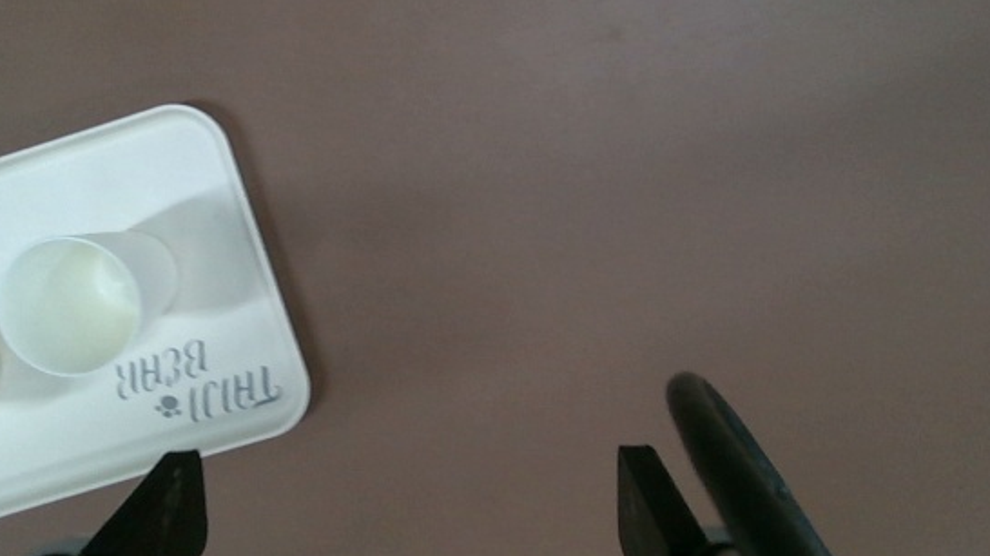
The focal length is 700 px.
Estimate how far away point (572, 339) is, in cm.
45.6
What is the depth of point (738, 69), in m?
0.436
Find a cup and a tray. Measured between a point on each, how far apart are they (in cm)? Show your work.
Cup: pixel (78, 297), depth ≈ 42.5 cm
Tray: pixel (216, 381), depth ≈ 45.6 cm
Difference across the image ≈ 9.4 cm
Depth difference = 45.6 − 42.5 = 3.1 cm
Straight-line distance = √(difference across the image² + depth difference²) = √(9.4² + 3.1²) = 9.9 cm
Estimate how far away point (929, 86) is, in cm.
43.7
